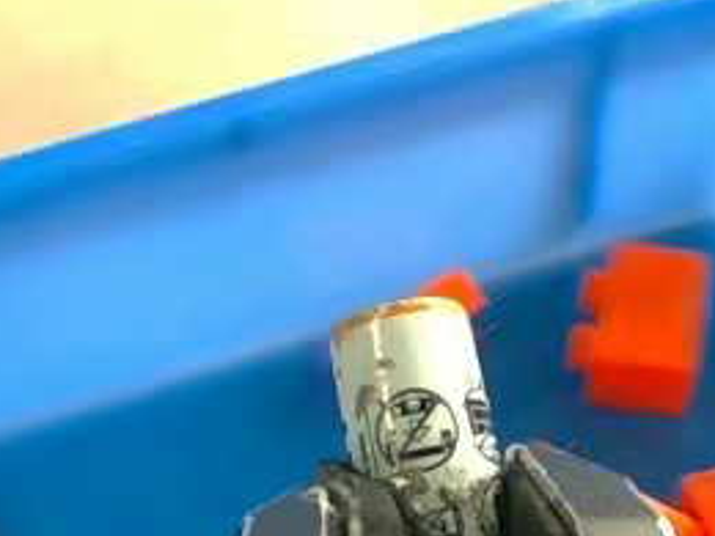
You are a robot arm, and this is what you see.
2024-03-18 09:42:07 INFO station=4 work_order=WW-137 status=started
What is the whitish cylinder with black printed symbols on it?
A worn battery

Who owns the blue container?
Can't tell from the photo

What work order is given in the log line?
The work order is WW-137.

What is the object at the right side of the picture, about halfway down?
It is an orange-red toy brick with studs.

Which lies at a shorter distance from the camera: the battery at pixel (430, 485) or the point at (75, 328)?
Closer: the battery at pixel (430, 485)

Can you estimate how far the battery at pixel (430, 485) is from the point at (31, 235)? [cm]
They're about 12.0cm apart.

